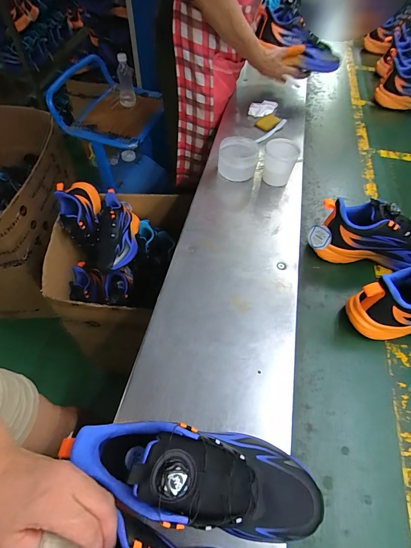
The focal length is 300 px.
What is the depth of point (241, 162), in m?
0.680
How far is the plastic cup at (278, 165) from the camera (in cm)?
69.3
